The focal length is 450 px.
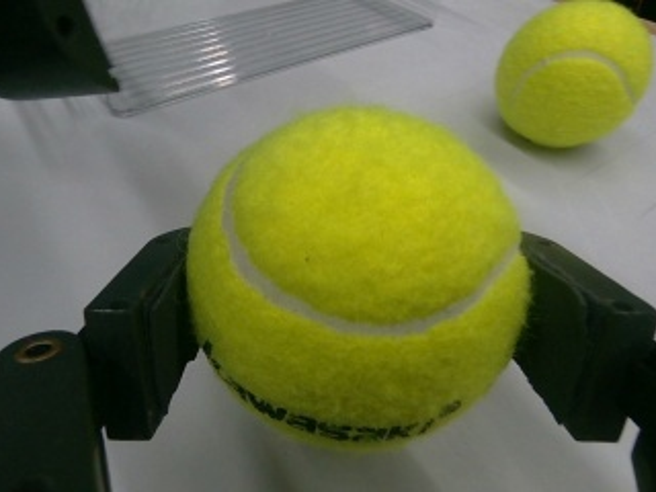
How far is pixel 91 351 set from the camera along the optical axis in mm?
62

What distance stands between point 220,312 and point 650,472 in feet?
0.207

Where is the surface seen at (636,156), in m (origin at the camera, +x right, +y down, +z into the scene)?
(0.159, -0.046, 0.235)

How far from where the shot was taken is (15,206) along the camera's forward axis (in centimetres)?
18.0

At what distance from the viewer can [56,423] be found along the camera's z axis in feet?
0.158

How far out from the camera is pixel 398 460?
0.404ft

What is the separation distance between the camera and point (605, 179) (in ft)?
0.720

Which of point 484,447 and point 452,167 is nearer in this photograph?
point 452,167

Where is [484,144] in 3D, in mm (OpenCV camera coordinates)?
(81, -53, 234)

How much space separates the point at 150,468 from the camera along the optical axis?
116mm

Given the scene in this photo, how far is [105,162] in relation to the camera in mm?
204

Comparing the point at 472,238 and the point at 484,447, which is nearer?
the point at 472,238

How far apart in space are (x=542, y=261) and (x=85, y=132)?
221 mm

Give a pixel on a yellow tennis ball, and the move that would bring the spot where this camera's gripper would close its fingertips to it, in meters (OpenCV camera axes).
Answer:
(357, 277), offset (-0.001, -0.003, -0.059)

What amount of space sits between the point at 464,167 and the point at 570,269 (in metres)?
0.032

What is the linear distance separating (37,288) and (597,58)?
0.780 feet

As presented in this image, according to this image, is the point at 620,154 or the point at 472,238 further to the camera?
the point at 620,154

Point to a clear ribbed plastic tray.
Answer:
(267, 42)

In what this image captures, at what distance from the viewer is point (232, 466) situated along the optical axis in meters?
0.118
